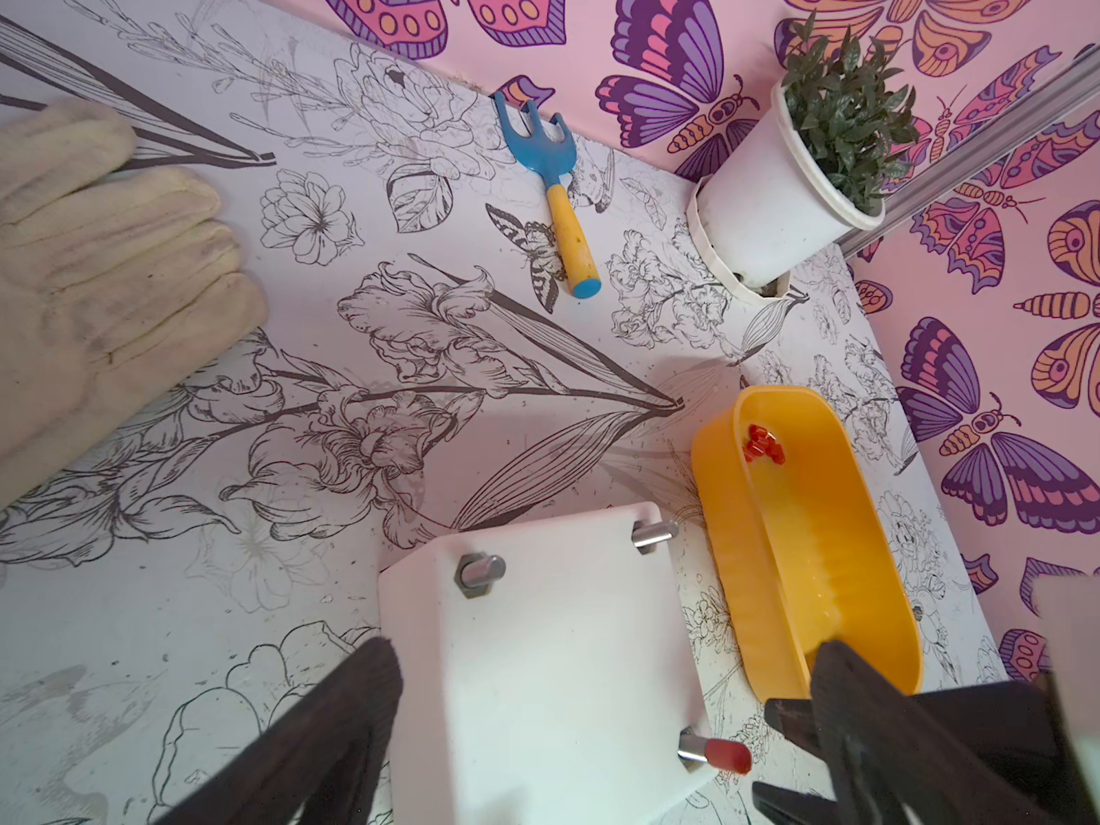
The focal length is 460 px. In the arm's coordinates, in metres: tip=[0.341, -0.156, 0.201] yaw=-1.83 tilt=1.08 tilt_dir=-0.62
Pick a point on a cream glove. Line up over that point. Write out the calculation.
Cream glove: at (111, 290)
Where the gripper would land: (476, 669)
Error right in the picture ≈ -0.162 m
Error up in the picture ≈ 0.145 m
Picture right, in the arm's axes = (cos(yaw), sin(yaw)) = (cos(-1.83), sin(-1.83)) = (-0.256, -0.967)
Picture up, in the arm's axes = (-sin(yaw), cos(yaw)) = (0.967, -0.256)
Move = error right · picture right + error up · picture up = -0.162 · (-0.256, -0.967) + 0.145 · (0.967, -0.256) = (0.182, 0.120) m
Target = tip + move = (0.341, -0.156) + (0.182, 0.120) = (0.523, -0.036) m
Length of the move = √(0.182² + 0.120²) = 0.218 m
Lined up before the move (within 0.02 m)? 0.218 ≥ 0.02, so no
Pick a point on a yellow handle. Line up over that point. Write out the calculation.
Yellow handle: at (578, 262)
Where the gripper would land: (476, 669)
Error right in the picture ≈ 0.075 m
Error up in the picture ≈ 0.276 m
Picture right, in the arm's axes = (cos(yaw), sin(yaw)) = (cos(-1.83), sin(-1.83)) = (-0.256, -0.967)
Picture up, in the arm's axes = (-sin(yaw), cos(yaw)) = (0.967, -0.256)
Move = error right · picture right + error up · picture up = 0.075 · (-0.256, -0.967) + 0.276 · (0.967, -0.256) = (0.248, -0.143) m
Target = tip + move = (0.341, -0.156) + (0.248, -0.143) = (0.589, -0.299) m
Length of the move = √(0.248² + (-0.143)²) = 0.286 m
Lined up before the move (within 0.02 m)? 0.286 ≥ 0.02, so no
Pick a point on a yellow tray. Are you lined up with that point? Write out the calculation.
Yellow tray: at (807, 571)
Where the gripper would land: (476, 669)
Error right in the picture ≈ 0.351 m
Error up in the picture ≈ 0.078 m
Picture right, in the arm's axes = (cos(yaw), sin(yaw)) = (cos(-1.83), sin(-1.83)) = (-0.256, -0.967)
Picture up, in the arm's axes = (-sin(yaw), cos(yaw)) = (0.967, -0.256)
Move = error right · picture right + error up · picture up = 0.351 · (-0.256, -0.967) + 0.078 · (0.967, -0.256) = (-0.014, -0.359) m
Target = tip + move = (0.341, -0.156) + (-0.014, -0.359) = (0.327, -0.515) m
Length of the move = √((-0.014)² + (-0.359)²) = 0.359 m
Lined up (within 0.02 m)? 0.359 ≥ 0.02, so no
